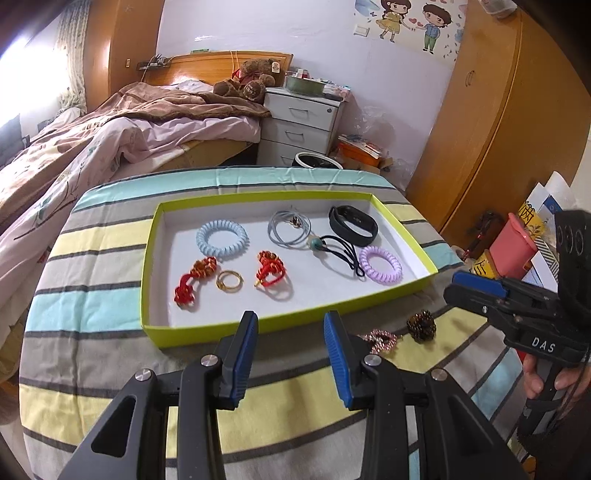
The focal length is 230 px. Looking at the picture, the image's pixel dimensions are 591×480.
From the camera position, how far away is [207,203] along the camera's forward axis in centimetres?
23.5

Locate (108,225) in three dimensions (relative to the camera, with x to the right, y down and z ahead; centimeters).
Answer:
(-23.5, -4.2, 21.5)

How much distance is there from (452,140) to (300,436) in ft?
4.236

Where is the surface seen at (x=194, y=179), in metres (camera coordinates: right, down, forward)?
(-0.149, -0.119, 0.304)

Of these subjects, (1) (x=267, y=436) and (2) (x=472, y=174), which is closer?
(1) (x=267, y=436)

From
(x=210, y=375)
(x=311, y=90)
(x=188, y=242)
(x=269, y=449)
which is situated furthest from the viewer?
(x=311, y=90)

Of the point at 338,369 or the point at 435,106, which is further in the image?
the point at 435,106

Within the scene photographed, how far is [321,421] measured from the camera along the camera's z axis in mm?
131

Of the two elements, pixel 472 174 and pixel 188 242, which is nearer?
pixel 188 242

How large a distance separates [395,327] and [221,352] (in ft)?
0.566

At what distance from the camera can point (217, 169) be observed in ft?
1.086

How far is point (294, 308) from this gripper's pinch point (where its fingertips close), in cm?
6.1

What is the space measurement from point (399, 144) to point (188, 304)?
1.651 m

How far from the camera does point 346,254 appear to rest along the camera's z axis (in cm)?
25.0

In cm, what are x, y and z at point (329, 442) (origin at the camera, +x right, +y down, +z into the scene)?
(2.6, 13.0, 11.9)

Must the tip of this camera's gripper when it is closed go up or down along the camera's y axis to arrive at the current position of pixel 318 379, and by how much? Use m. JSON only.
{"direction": "down", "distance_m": 0.057}

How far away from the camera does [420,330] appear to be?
0.613 ft

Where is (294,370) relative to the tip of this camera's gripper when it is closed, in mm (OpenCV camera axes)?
(2, 50, 25)

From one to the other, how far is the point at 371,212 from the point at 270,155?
3.523 ft

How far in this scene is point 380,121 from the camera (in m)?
1.258

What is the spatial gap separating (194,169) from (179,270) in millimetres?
202

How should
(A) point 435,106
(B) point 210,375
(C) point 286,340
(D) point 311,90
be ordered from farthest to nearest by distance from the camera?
(A) point 435,106 > (D) point 311,90 > (C) point 286,340 > (B) point 210,375

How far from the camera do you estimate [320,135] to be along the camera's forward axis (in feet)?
3.487

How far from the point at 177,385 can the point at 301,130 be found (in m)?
1.237

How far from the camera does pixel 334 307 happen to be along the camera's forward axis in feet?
0.559

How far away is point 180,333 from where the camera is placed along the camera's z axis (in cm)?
13.2

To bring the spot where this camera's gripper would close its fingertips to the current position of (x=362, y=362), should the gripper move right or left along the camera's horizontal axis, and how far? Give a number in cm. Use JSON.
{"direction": "right", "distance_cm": 2.7}
